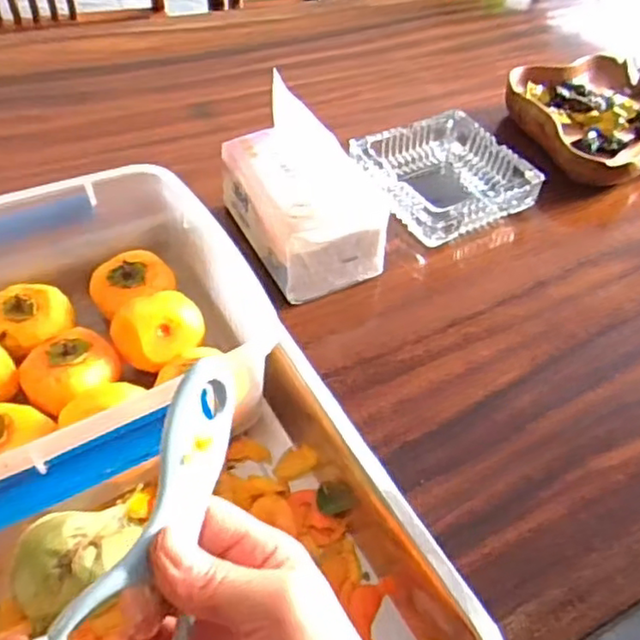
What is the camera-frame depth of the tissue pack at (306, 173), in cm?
58.1
